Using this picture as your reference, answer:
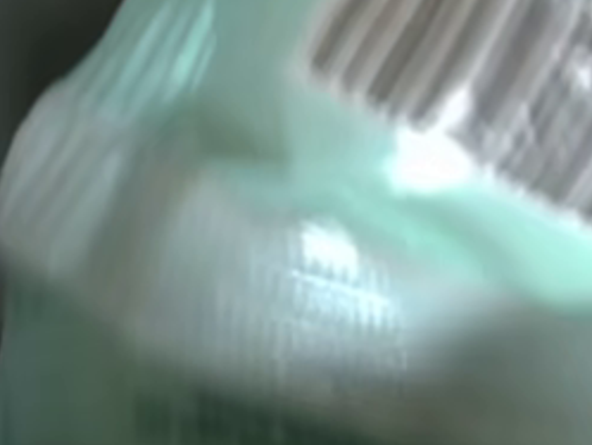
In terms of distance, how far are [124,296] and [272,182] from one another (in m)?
0.02

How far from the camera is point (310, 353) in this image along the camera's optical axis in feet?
0.25

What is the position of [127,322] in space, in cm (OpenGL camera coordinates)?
(-1.5, -0.9, -7.7)

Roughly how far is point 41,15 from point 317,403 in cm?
5.4

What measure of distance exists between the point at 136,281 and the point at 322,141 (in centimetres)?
2.2

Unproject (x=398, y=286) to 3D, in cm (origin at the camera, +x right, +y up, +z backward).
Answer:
(1.0, -0.6, -7.6)

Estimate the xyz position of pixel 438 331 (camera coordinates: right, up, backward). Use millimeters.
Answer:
(14, -11, -76)

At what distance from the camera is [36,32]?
9.3 cm

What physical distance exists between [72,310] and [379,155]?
0.109 ft

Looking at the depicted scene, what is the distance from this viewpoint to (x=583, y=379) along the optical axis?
0.08 m

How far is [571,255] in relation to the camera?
0.07 m

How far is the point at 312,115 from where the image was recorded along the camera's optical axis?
72 millimetres

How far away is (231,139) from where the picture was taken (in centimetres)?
7.6

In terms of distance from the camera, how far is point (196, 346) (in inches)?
2.98

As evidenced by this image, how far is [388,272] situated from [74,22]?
0.155 feet

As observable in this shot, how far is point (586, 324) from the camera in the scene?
0.254 ft

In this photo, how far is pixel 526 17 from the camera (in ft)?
0.23
